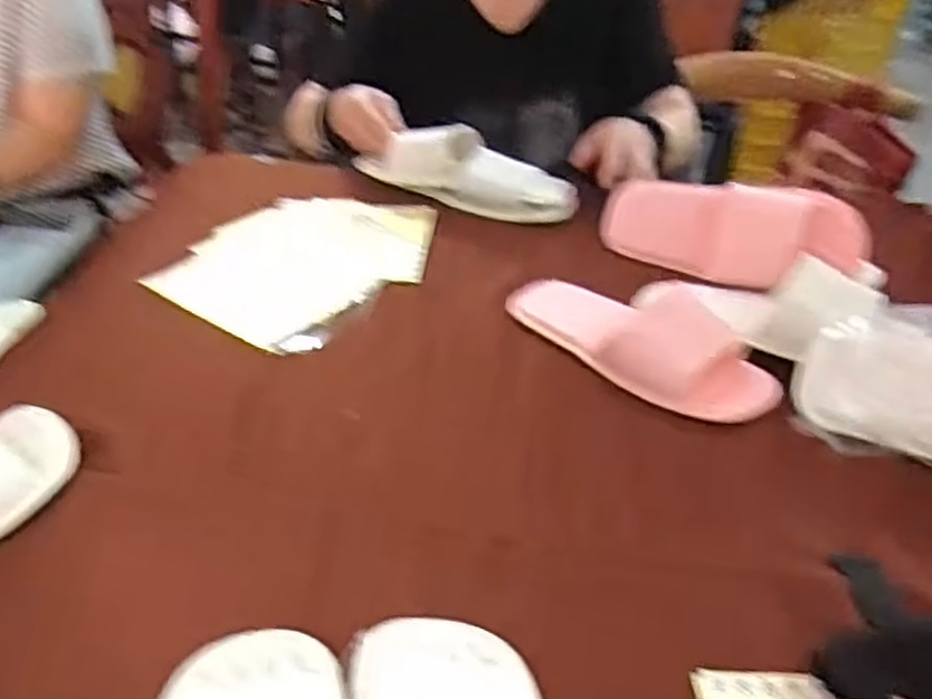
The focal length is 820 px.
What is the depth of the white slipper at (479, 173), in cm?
92.9
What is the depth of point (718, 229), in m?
0.748
